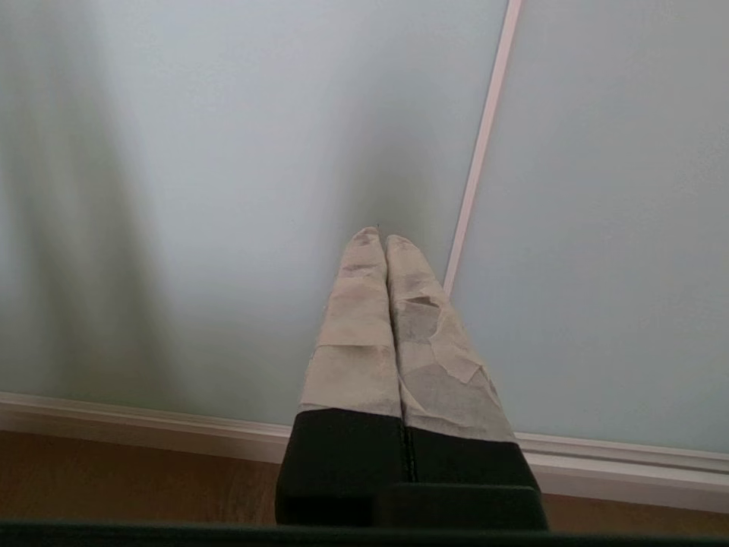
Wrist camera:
The camera sees point (542, 447) at a depth of 83.1 centimetres.
Of the two, point (562, 241) and point (61, 353), the farther is point (61, 353).
In the real scene, point (61, 353) and point (386, 189) are separated by 58.2 centimetres, point to point.
The photo places point (542, 422) at a depth of 80.2 centimetres.
Taking depth into account, point (542, 422) and point (562, 241) are 34.0 centimetres apart.
